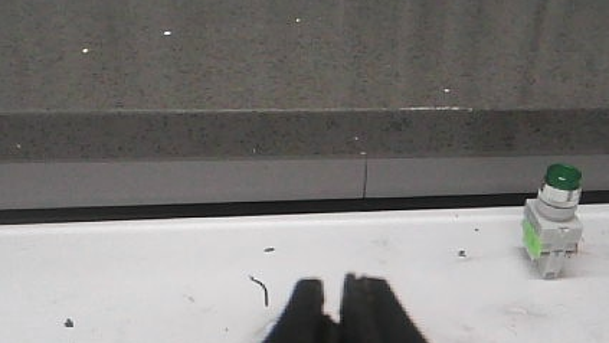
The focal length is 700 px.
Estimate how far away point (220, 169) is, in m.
0.546
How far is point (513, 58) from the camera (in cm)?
62.3
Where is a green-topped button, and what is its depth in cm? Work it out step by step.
Pixel: (563, 177)
Opposite edges: (546, 173), (580, 180)
Size in the image = √((580 - 546)² + (180 - 173)²) = 35 px
True size ≈ 2.3 cm
Depth = focal length · true size / size in the image = 700 · 2.3 / 35 = 46.0 cm
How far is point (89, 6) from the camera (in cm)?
68.7
